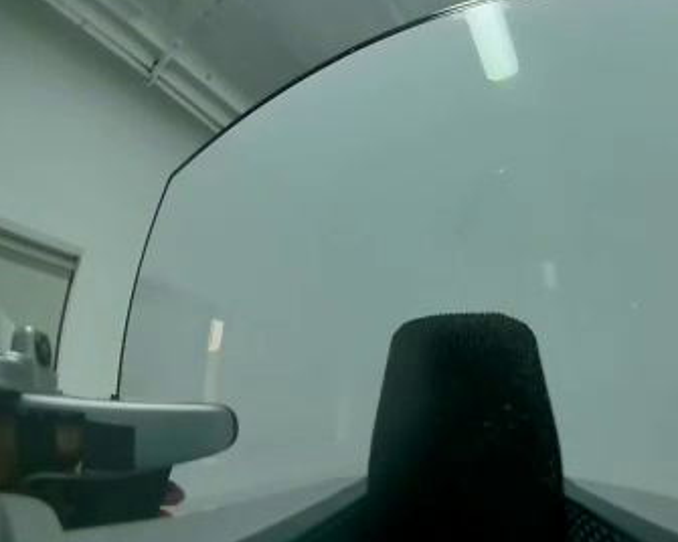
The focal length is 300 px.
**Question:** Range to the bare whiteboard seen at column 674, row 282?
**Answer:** Roughly 0.113 m from the viewpoint.

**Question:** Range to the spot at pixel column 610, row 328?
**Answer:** Roughly 0.132 m from the viewpoint.

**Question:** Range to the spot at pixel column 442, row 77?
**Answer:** Roughly 0.323 m from the viewpoint.

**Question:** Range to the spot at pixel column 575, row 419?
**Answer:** Roughly 0.126 m from the viewpoint.

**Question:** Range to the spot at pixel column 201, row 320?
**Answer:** Roughly 0.448 m from the viewpoint.

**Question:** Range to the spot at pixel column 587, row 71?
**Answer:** Roughly 0.209 m from the viewpoint.

